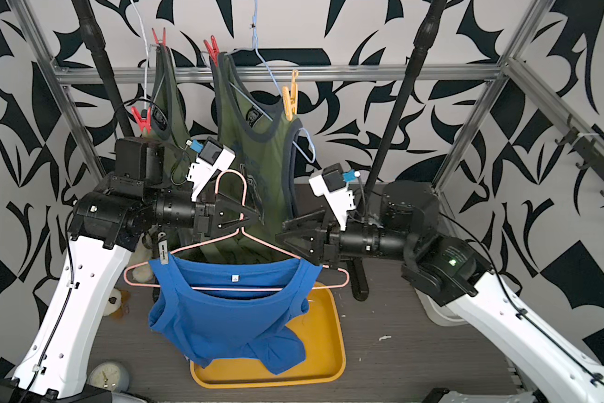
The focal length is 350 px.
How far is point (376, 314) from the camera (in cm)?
93.9
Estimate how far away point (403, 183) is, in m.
0.472
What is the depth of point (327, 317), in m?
0.915
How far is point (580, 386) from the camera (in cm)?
39.2
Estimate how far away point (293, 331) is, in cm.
89.5
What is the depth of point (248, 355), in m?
0.850
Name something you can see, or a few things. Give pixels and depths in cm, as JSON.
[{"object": "blue wire hanger", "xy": [304, 142], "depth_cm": 115.8}]
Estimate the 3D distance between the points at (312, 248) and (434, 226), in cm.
16.8
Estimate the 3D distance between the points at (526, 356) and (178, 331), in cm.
57.1
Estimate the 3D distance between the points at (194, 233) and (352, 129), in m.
0.776
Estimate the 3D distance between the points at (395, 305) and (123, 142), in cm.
80.2
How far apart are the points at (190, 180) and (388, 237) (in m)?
0.302
